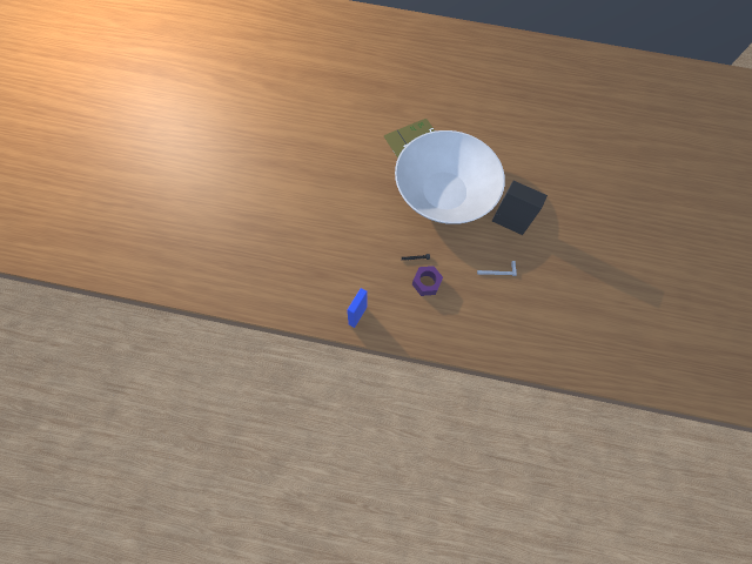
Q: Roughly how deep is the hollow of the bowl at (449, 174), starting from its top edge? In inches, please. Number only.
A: 1.7
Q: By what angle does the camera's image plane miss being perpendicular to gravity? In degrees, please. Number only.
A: 22
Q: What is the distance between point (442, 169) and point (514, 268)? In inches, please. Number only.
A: 8.0
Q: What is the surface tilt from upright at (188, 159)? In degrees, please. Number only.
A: 90
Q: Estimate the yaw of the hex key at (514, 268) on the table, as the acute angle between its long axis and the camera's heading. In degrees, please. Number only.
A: 87
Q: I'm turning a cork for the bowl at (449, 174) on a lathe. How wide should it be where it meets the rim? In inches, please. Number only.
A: 6.5
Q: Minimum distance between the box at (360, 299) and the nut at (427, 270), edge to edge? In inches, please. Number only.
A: 3.0
